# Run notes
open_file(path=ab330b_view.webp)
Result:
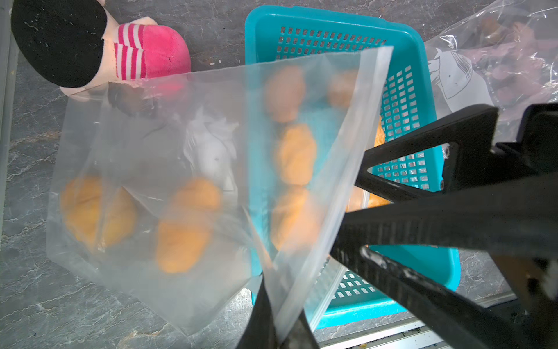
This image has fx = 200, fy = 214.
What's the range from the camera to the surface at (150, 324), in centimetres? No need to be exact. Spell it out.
twenty-seven centimetres
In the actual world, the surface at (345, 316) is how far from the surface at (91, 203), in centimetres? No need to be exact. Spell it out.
thirty-five centimetres
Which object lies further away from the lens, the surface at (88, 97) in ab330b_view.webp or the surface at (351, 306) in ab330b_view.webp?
the surface at (88, 97) in ab330b_view.webp
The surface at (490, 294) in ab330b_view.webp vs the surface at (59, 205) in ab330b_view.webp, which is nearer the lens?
the surface at (59, 205) in ab330b_view.webp
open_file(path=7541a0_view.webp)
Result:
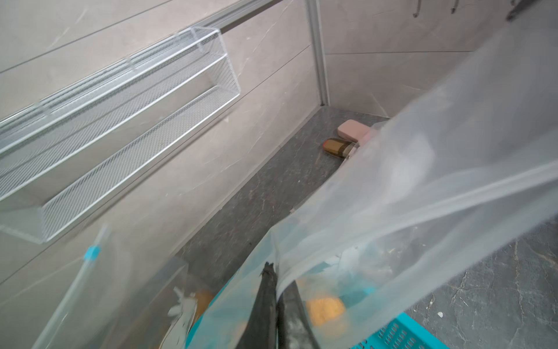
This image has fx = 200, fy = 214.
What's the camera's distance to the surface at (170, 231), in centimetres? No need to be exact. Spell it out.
fifty-eight centimetres
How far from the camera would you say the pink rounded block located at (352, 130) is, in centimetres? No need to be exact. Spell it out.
sixty-seven centimetres
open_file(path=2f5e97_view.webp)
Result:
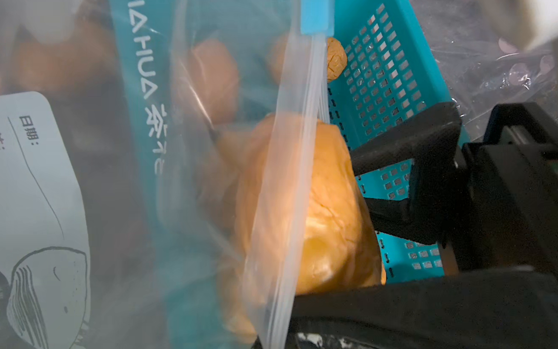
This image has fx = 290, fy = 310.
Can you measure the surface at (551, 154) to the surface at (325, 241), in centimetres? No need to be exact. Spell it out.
seven centimetres
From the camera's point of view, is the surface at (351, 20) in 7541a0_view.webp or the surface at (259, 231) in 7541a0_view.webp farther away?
the surface at (351, 20) in 7541a0_view.webp
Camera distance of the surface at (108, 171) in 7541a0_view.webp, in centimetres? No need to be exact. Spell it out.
thirty-nine centimetres
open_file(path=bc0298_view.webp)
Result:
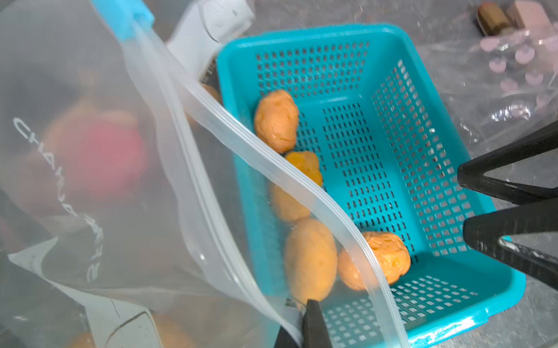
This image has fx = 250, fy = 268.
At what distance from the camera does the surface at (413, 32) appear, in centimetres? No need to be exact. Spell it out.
forty-nine centimetres
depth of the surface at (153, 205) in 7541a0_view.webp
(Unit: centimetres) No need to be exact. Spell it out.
fifty-two centimetres
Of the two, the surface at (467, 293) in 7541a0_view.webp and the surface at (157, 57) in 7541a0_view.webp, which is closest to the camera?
the surface at (467, 293) in 7541a0_view.webp
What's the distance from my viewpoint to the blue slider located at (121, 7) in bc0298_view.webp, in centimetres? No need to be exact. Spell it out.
nine centimetres
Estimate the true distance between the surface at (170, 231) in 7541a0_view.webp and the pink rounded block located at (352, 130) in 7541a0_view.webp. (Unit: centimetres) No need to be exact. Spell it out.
sixty-five centimetres
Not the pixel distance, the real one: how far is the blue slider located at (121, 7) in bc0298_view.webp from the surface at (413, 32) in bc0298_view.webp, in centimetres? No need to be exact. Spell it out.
fifty-six centimetres
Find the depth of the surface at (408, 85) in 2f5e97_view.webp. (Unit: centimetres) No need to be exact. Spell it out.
twenty-eight centimetres
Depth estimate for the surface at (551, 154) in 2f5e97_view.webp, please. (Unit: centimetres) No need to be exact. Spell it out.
eight centimetres
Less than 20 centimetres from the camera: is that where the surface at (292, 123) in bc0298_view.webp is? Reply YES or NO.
NO
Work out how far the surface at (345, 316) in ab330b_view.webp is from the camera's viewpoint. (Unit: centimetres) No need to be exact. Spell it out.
twenty-two centimetres
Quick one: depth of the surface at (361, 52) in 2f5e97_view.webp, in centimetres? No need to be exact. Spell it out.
thirty-two centimetres
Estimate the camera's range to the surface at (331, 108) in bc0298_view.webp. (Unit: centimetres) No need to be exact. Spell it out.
forty-one centimetres
